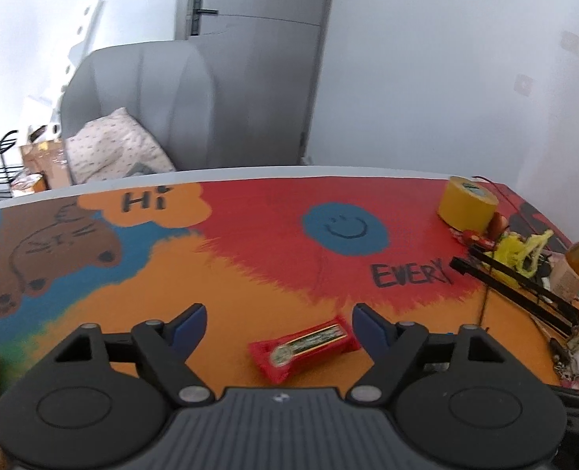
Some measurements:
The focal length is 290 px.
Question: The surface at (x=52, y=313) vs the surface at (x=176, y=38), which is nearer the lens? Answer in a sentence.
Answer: The surface at (x=52, y=313) is nearer.

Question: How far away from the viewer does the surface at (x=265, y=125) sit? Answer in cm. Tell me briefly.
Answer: Approximately 177.0 cm.

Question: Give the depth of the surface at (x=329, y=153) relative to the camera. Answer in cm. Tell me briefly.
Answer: Somewhere near 161.7 cm.

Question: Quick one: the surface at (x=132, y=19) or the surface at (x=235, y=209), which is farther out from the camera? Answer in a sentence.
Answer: The surface at (x=132, y=19) is deeper.

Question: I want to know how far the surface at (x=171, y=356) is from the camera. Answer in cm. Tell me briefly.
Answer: 7.4 cm or so.

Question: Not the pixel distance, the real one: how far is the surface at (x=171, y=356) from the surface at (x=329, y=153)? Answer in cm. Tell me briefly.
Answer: About 164.3 cm, straight-line.

